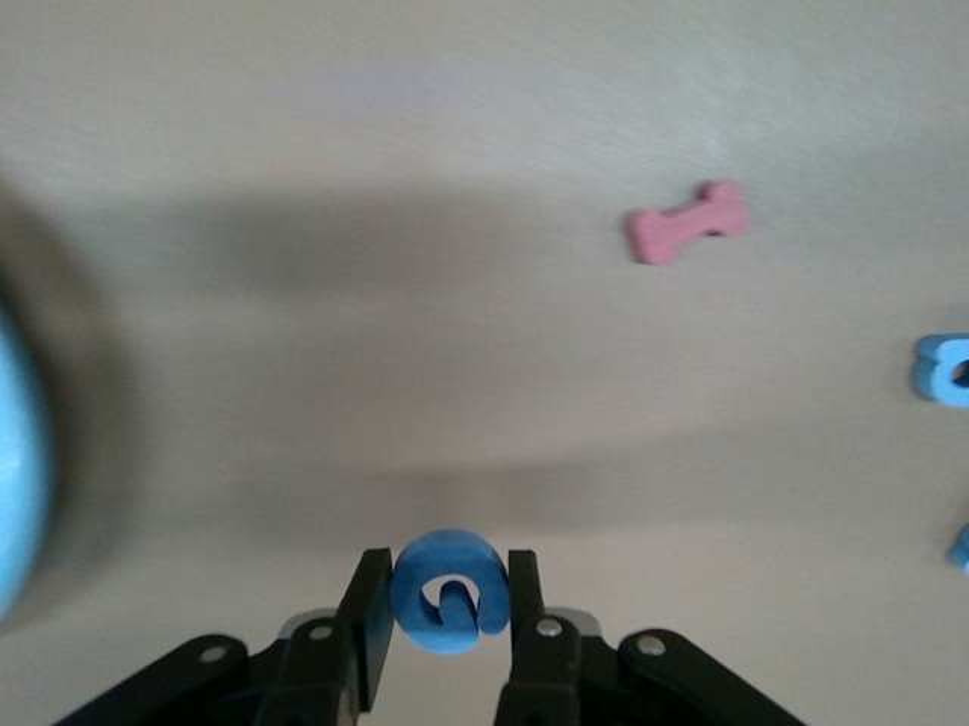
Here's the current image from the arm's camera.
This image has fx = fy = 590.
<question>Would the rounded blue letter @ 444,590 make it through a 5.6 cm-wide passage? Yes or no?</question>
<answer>yes</answer>
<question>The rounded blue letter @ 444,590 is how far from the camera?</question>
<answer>0.15 m.</answer>
